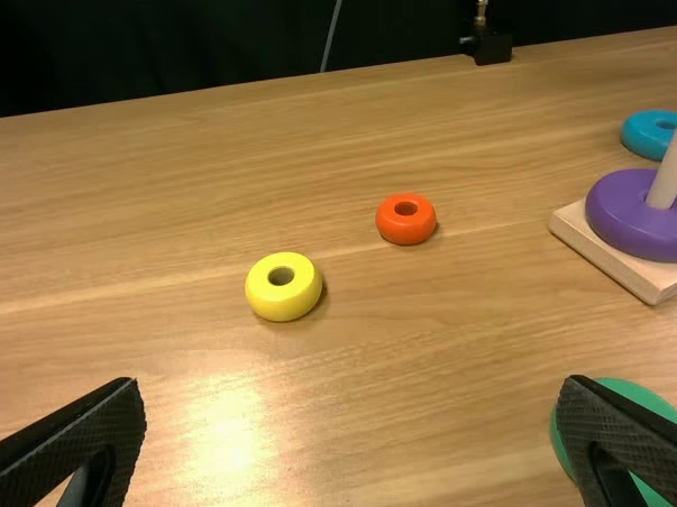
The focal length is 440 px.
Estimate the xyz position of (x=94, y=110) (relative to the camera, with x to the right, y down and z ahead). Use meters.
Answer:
(-0.305, -0.180, 0.548)

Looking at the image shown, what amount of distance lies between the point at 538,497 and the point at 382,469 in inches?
2.70

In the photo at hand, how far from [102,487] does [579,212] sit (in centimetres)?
31.1

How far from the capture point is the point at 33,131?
0.517 metres

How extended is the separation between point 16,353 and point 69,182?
208 millimetres

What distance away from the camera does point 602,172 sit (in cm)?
36.2

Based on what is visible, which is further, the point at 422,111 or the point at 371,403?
the point at 422,111

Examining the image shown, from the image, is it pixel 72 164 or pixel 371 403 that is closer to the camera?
pixel 371 403

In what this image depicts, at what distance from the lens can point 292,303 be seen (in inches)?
10.41

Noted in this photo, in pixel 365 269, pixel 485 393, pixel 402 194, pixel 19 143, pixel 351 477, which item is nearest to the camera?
pixel 351 477

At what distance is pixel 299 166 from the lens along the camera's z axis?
0.408 meters

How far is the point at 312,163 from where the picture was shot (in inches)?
16.18

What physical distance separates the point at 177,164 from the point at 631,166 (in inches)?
16.17

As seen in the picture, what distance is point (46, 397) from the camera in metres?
0.249

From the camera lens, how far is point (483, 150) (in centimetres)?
40.2

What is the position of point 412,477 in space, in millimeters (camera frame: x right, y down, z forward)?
(34, 103, 201)

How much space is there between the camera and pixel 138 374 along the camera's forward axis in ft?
0.838

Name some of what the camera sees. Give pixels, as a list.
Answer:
- purple ring [650,220]
